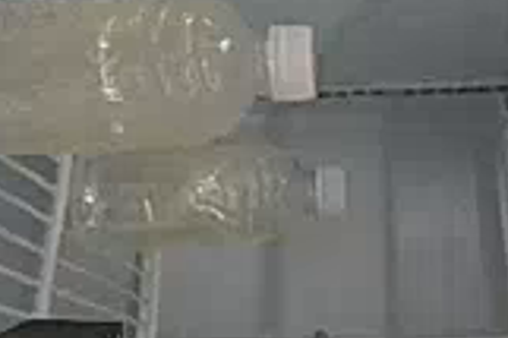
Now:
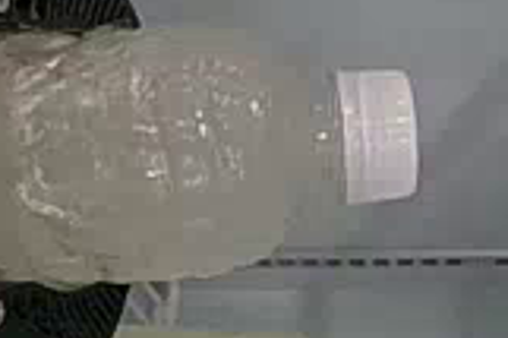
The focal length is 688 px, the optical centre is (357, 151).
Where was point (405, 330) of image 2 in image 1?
[343, 142]
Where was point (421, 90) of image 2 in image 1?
out of view
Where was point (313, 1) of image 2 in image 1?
out of view
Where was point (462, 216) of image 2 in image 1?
[378, 60]
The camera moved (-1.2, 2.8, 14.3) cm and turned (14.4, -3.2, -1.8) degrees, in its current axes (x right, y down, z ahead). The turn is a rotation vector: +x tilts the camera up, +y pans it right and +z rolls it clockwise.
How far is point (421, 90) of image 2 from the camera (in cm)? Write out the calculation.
Match in image 1: out of view, so can't triangulate
Estimated depth: about 28.6 cm
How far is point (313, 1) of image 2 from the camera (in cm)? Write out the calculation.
Match in image 1: out of view, so can't triangulate
Estimated depth: about 24.9 cm
